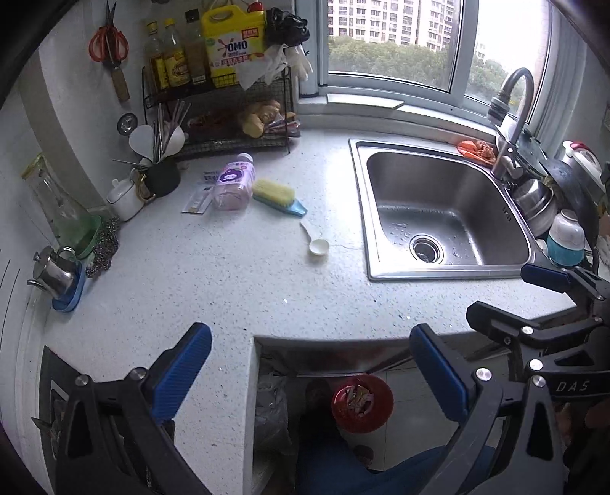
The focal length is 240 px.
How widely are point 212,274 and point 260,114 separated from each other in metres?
0.385

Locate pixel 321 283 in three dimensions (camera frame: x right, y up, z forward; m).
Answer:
(0.018, -0.039, 0.321)

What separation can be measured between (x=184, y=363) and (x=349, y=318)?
0.776 feet

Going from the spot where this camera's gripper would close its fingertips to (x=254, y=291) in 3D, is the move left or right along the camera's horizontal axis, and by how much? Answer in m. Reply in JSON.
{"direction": "left", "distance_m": 0.075}

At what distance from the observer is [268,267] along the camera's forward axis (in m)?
0.338

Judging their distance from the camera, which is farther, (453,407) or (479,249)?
(479,249)

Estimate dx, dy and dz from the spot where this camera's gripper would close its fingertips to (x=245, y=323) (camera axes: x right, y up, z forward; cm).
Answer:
(-8.3, -5.5, 15.9)

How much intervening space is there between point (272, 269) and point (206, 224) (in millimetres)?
161

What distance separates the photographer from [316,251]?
13.42 inches

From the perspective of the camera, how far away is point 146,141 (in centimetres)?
39.8

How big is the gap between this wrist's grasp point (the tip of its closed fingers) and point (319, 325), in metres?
0.166

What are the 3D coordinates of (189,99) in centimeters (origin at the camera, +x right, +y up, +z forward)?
(-32.2, 42.1, 46.4)

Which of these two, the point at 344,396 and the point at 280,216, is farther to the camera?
the point at 344,396

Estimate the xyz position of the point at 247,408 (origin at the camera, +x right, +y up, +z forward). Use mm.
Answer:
(-75, -187, 231)

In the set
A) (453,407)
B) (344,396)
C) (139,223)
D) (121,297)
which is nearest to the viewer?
(453,407)

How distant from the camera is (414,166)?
553 mm

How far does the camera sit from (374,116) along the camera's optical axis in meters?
0.553

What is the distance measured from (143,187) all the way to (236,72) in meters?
0.319

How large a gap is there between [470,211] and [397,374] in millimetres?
752

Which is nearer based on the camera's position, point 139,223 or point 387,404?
point 139,223

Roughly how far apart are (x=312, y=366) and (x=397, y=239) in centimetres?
48.0

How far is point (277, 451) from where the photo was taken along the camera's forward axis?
61.7 cm

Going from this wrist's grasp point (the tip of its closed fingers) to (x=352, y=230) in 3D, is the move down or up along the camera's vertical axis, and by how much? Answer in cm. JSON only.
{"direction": "up", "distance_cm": 7.5}

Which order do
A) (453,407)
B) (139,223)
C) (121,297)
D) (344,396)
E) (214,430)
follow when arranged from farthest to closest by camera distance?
1. (344,396)
2. (139,223)
3. (121,297)
4. (214,430)
5. (453,407)

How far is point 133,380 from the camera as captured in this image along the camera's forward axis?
0.197 feet

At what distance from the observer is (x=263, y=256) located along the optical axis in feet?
1.144

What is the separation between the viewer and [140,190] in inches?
15.64
